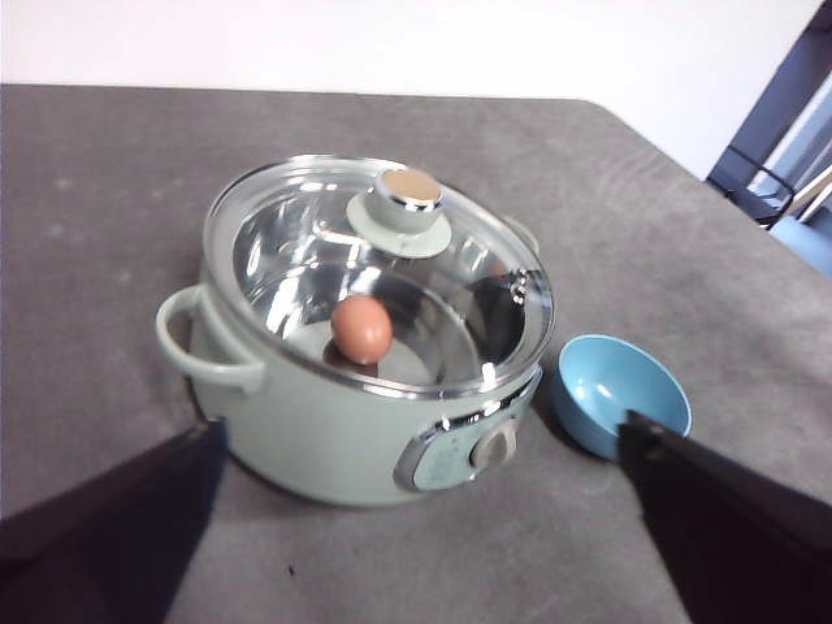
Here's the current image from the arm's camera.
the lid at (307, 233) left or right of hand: Left
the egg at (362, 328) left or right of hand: Left
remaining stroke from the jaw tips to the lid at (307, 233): 33.1 cm
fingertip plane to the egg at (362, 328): 27.8 cm
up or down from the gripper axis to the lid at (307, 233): Down
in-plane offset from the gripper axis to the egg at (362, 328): Left by 4.6 cm and down by 8.7 cm
